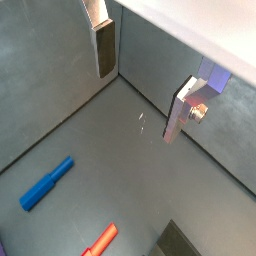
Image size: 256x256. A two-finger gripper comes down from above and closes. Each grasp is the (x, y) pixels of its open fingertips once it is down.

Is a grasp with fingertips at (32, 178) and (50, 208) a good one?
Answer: Yes

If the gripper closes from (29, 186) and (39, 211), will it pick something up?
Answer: Yes

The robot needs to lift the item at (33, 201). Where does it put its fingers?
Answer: [[41, 169], [60, 198]]

